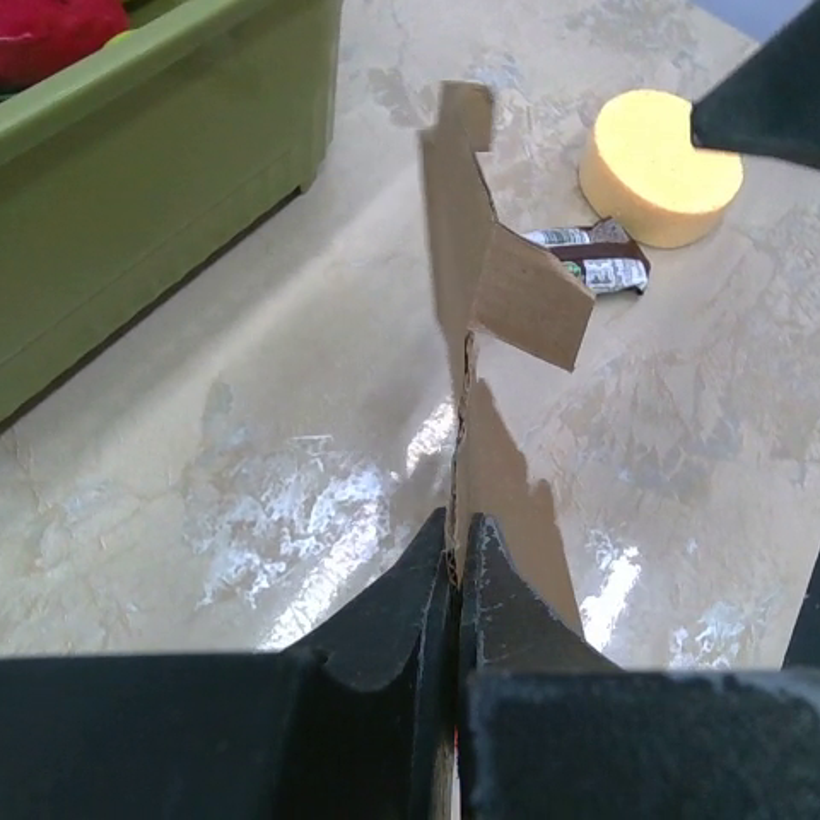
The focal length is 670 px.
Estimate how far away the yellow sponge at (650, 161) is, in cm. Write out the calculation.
Real size ≈ 10.4 cm
Endpoints: (595, 123), (724, 213)
Size in the image = √((724 − 595)² + (213 − 123)²) = 157 px
Depth = focal length × real size ÷ size in the image = 670 × 10.4 ÷ 157 = 44.4 cm
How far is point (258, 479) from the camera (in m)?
0.335
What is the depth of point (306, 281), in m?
0.388
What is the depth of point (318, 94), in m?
0.341
